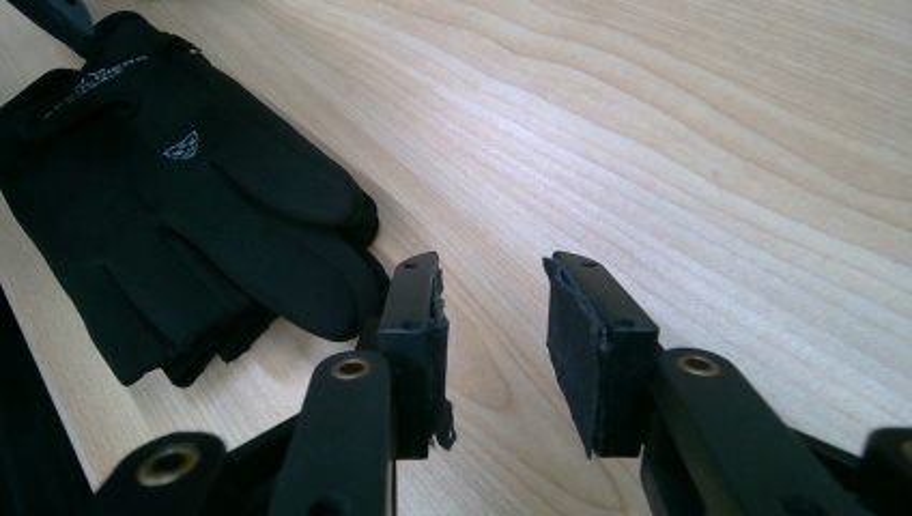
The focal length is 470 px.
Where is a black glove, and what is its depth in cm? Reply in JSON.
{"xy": [192, 213], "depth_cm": 16.3}
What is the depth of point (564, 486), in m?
0.132
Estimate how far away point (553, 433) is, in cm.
13.8
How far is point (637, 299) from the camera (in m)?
0.149
